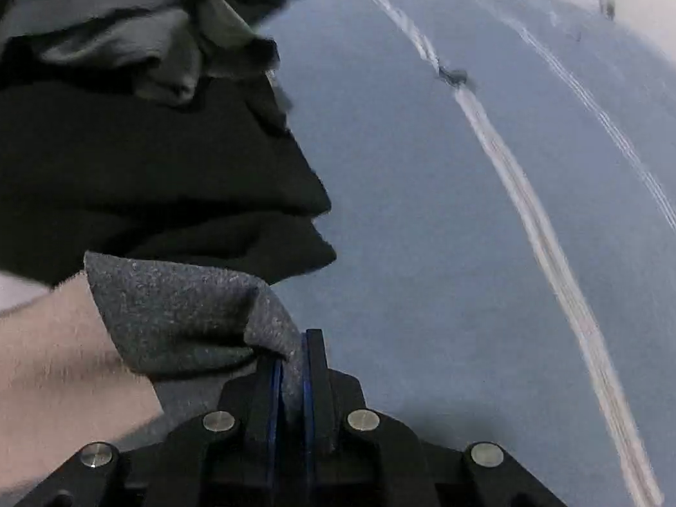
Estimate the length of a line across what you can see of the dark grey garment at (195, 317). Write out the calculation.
Physical span: about 3.5 cm
Edge pixels: (180, 377), (208, 267)
Span in the image = sqrt((208 - 180)^2 + (377 - 267)^2) = 114 px
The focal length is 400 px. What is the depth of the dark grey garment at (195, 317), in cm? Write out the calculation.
Distance = focal length * physical span / span in the image = 400 * 3.5 / 114 = 12.3 cm
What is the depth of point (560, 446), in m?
0.123
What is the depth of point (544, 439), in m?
0.126
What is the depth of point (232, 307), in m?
0.117
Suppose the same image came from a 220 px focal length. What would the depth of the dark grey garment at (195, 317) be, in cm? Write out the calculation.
Distance = focal length * physical span / span in the image = 220 * 3.5 / 114 = 6.8 cm
